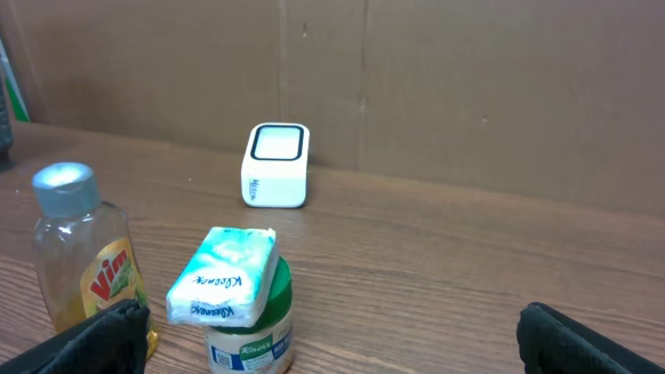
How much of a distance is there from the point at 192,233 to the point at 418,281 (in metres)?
0.279

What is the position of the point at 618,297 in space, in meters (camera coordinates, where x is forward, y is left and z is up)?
(0.372, -0.295, -0.114)

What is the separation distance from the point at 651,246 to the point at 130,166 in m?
0.794

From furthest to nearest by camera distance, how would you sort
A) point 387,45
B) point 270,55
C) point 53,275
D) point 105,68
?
point 105,68 → point 270,55 → point 387,45 → point 53,275

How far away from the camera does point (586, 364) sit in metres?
0.069

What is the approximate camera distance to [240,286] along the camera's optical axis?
0.710 feet

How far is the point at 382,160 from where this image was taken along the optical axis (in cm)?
64.1

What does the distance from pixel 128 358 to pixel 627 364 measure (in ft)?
0.338

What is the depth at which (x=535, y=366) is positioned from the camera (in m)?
0.086

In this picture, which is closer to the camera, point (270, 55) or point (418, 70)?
point (418, 70)

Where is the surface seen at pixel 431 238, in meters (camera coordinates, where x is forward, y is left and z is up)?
(0.466, -0.125, -0.065)

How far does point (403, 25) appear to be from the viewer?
0.542 m

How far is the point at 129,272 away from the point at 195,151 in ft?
1.619

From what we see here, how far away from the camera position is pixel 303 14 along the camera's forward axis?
1.909 ft

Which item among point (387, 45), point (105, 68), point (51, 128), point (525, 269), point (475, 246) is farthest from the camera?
point (51, 128)

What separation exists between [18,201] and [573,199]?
817 millimetres

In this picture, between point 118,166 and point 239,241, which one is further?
point 118,166

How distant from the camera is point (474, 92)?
54.8 centimetres

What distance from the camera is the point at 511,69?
52.0 cm

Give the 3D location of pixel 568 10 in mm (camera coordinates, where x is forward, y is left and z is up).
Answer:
(471, -309, 231)

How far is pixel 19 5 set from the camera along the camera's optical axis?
30.72 inches

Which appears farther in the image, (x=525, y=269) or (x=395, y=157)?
(x=395, y=157)

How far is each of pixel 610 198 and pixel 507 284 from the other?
297 mm
